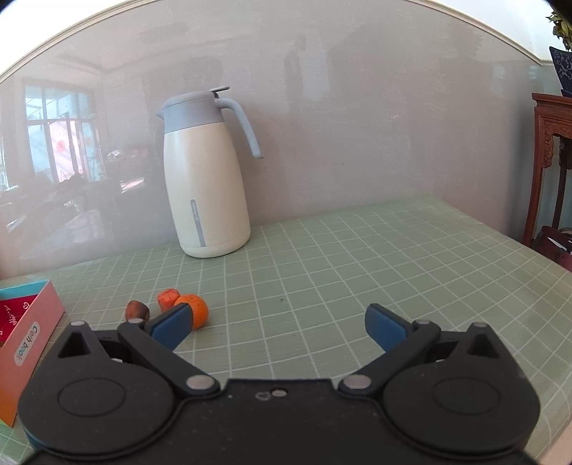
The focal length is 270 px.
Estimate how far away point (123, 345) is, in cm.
7.5
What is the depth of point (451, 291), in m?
0.271
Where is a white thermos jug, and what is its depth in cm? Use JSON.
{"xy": [205, 189], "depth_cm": 38.5}
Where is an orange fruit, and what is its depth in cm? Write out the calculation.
Location: (199, 307)
Edges: (183, 294), (205, 323)
Size in pixels = √((205 - 183)² + (323 - 294)²) = 36 px
Real size ≈ 3.9 cm
Distance from the camera = focal length × real size / size in pixels = 270 × 3.9 / 36 = 29.2 cm
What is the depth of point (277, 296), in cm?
31.8
